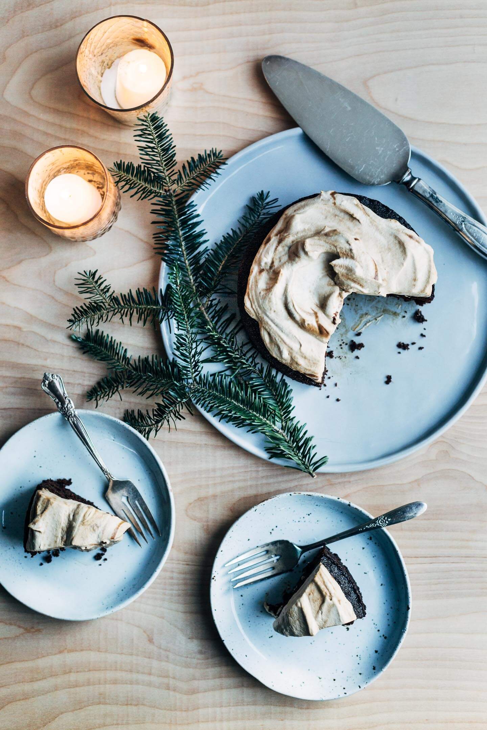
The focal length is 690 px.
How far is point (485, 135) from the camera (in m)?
0.565
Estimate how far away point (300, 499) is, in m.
0.545
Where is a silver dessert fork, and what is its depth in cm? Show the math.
Pixel: (292, 552)
Endpoints: (231, 574), (426, 505)
Apparent size = sqrt((426 - 231)^2 + (574 - 505)^2) = 207 px
Physical size ≈ 16.4 cm
Distance from the camera = focal length * physical size / apparent size = 690 * 16.4 / 207 = 54.7 cm
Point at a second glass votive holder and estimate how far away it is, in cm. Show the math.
Pixel: (112, 50)
Endpoints: (115, 15), (131, 125)
Apparent size = sqrt((131 - 115)^2 + (125 - 15)^2) = 111 px
Physical size ≈ 8.7 cm
Distance from the camera = focal length * physical size / apparent size = 690 * 8.7 / 111 = 54.1 cm
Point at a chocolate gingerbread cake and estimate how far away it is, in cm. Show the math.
Pixel: (325, 274)
Endpoints: (246, 330), (403, 219)
Apparent size = sqrt((403 - 246)^2 + (330 - 219)^2) = 192 px
Physical size ≈ 14.5 cm
Distance from the camera = focal length * physical size / apparent size = 690 * 14.5 / 192 = 52.1 cm
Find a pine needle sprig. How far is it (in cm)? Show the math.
Pixel: (189, 312)
Endpoints: (139, 120), (271, 455)
Apparent size = sqrt((271 - 139)^2 + (455 - 120)^2) = 360 px
Physical size ≈ 28.3 cm
Distance from the camera = focal length * physical size / apparent size = 690 * 28.3 / 360 = 54.2 cm
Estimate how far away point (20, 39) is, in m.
0.574
